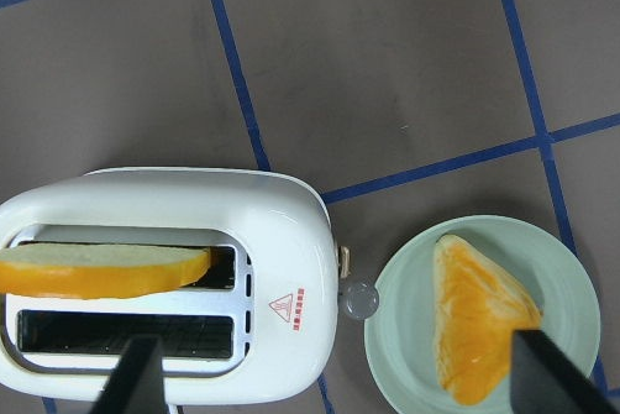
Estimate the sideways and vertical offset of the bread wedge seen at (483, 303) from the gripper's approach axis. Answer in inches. right by 5.6 in; down by 4.2 in
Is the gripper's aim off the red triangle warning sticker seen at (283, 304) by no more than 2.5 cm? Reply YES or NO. NO
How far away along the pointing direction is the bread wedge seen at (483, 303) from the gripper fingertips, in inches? approximately 11.3 in
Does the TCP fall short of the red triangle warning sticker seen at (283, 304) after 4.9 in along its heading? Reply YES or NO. YES
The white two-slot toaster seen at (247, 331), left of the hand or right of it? left
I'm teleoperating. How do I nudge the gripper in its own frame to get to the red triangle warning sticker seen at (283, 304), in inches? left by 0.6 in; down by 2.4 in; forward by 6.8 in
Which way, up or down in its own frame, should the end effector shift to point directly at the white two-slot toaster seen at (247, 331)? down
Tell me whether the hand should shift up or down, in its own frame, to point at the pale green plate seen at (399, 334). down
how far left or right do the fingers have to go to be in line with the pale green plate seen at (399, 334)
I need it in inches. right by 3.3 in
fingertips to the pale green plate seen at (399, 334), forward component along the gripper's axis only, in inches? approximately 13.0 in
